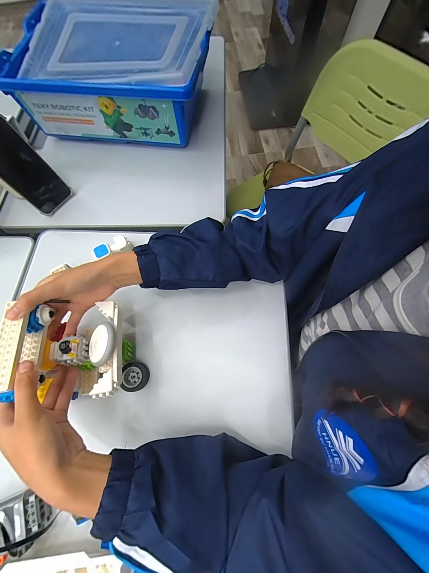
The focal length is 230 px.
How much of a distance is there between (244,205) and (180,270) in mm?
573

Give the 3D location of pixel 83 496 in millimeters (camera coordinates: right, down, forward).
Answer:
(-122, 195, 208)

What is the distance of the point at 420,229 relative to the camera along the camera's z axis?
18.0 cm

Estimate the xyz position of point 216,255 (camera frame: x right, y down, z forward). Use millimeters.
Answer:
(1, -45, 334)

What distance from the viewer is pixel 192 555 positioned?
21.7 cm

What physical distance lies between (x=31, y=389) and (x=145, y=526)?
17.2 cm

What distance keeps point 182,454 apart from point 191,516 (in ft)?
0.173

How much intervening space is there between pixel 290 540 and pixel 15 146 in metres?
0.662

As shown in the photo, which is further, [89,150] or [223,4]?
[223,4]

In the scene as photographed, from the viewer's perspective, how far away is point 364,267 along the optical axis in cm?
21.4

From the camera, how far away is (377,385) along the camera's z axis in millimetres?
171

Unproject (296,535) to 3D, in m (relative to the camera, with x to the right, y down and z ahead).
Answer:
(0.070, 0.216, 0.199)

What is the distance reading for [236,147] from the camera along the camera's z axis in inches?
54.60

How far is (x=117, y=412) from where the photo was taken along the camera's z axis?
0.347 meters

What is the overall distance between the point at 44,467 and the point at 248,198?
0.829 m

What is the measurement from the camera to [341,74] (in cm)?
71.5

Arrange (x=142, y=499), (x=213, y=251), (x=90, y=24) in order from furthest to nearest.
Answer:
(x=90, y=24) > (x=213, y=251) > (x=142, y=499)

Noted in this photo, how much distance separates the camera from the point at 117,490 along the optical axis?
21.7 centimetres

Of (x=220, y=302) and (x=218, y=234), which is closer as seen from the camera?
(x=218, y=234)

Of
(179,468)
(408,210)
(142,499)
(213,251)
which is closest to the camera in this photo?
(408,210)

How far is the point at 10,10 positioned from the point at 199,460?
2.951m

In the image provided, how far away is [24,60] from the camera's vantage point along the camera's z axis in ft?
1.551

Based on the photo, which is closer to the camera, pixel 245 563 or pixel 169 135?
pixel 245 563
